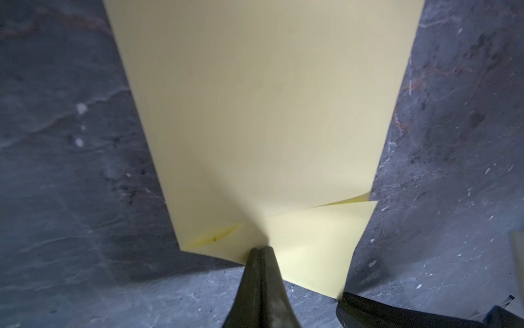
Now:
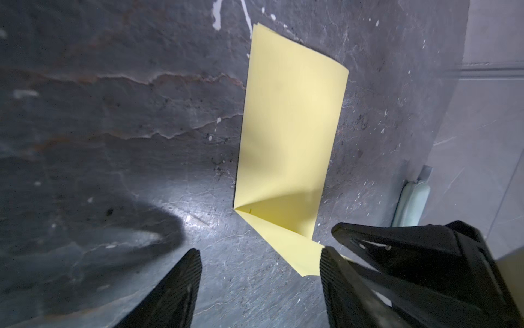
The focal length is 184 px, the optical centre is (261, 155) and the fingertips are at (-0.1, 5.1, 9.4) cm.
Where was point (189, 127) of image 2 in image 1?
[22, 130]
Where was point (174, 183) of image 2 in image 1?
[46, 216]
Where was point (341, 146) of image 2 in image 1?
[419, 113]
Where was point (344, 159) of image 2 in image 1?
[430, 136]
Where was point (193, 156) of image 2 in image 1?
[60, 175]
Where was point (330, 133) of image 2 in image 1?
[386, 91]
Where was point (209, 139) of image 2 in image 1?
[78, 144]
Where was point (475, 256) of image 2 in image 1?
out of view
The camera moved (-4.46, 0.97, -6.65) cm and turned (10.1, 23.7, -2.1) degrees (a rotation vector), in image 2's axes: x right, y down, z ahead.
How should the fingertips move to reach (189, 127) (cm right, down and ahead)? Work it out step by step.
Same point in image 1: (22, 130)
Lens distortion: small
Corrected for the turn = (22, 130) rotated by (-10.1, -23.7, 2.1) degrees = (-454, 127)
Disparity in x = -454 − 189 = -643 px
Pixels from centre = -454 − 261 = -715 px
Depth = (focal length × move right − pixels from centre × move ahead) / disparity = (184 × (-4.46) − (-715) × (-6.65)) / (-643) = (-820.64 − 4754.75) / (-643) = -5575.39 / (-643) = 8.7 cm
Right of the camera = (x − centre x) × depth / focal length = (189 − 261) × 8.7 / 184 = -3.4 cm
Down from the camera = (y − centre y) × depth / focal length = (127 − 155) × 8.7 / 184 = -1.3 cm
From the fingertips = (right, down, depth) − fingertips = (-3.4, -1.3, 8.7) − (-0.1, 5.1, 9.4) = (-3.3, -6.4, -0.7) cm
If I closed now, would that point be between the fingertips? no
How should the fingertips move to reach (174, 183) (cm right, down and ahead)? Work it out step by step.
Same point in image 1: (46, 216)
Lens distortion: small
Corrected for the turn = (46, 216) rotated by (-10.1, -23.7, 2.1) degrees = (-455, 352)
Disparity in x = -455 − 174 = -629 px
Pixels from centre = -455 − 261 = -716 px
Depth = (focal length × move right − pixels from centre × move ahead) / disparity = (184 × (-4.46) − (-716) × (-6.65)) / (-629) = (-820.64 − 4761.4) / (-629) = -5582.04 / (-629) = 8.9 cm
Right of the camera = (x − centre x) × depth / focal length = (174 − 261) × 8.9 / 184 = -4.2 cm
Down from the camera = (y − centre y) × depth / focal length = (183 − 155) × 8.9 / 184 = 1.4 cm
From the fingertips = (right, down, depth) − fingertips = (-4.2, 1.4, 8.9) − (-0.1, 5.1, 9.4) = (-4.1, -3.7, -0.5) cm
If I closed now, would that point be between the fingertips? no
